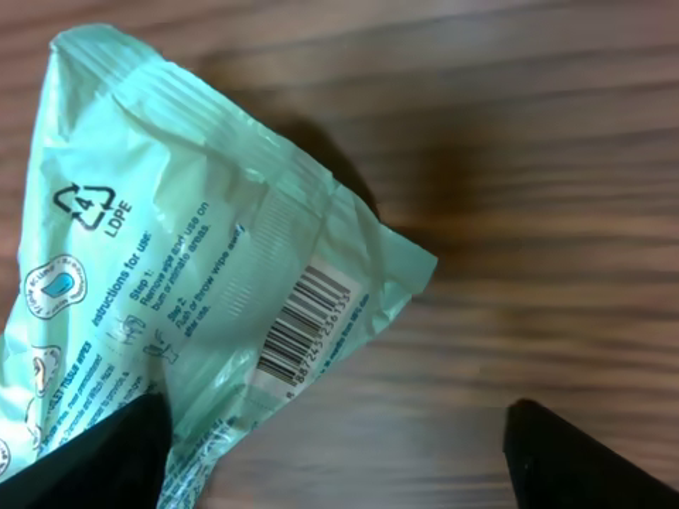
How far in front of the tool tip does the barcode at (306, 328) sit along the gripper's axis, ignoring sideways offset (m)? 0.006 m
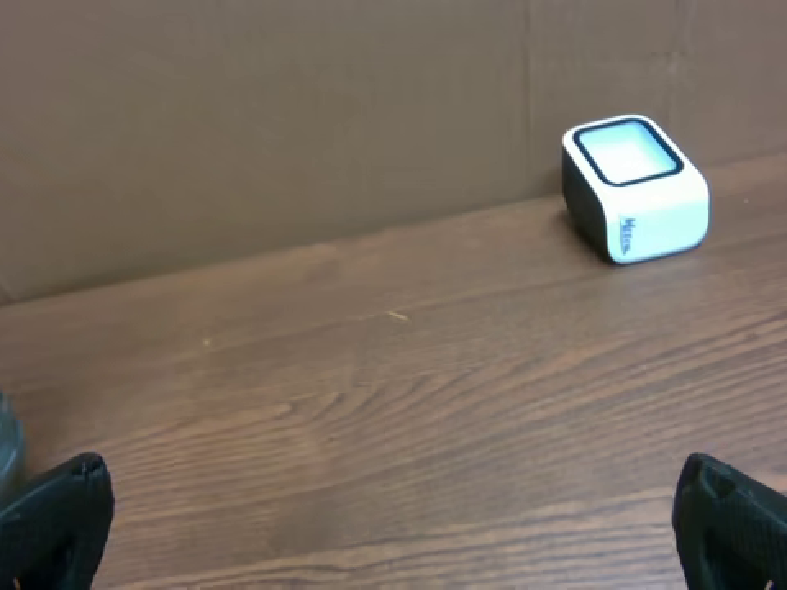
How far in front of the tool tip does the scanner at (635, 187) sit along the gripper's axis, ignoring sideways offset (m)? 0.364 m
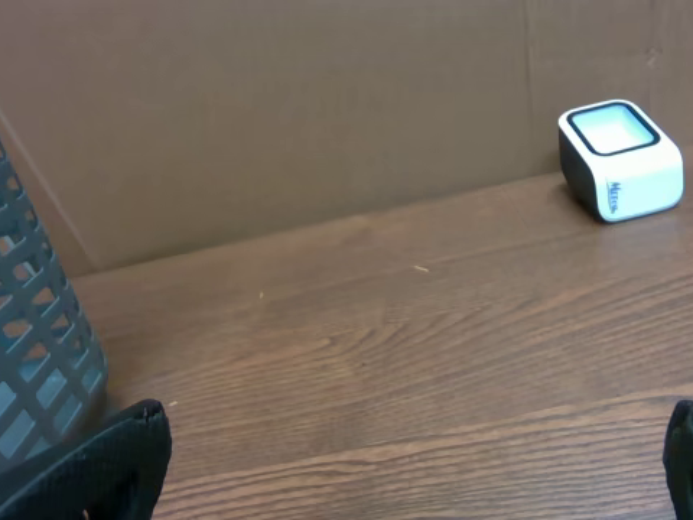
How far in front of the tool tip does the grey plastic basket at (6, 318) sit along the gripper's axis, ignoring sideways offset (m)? 0.165 m
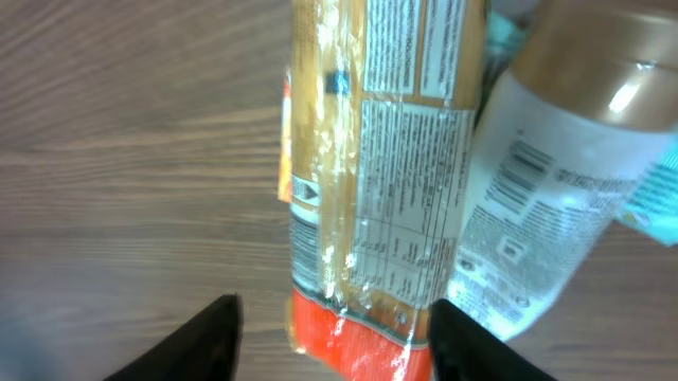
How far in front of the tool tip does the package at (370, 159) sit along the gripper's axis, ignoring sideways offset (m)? 0.056 m
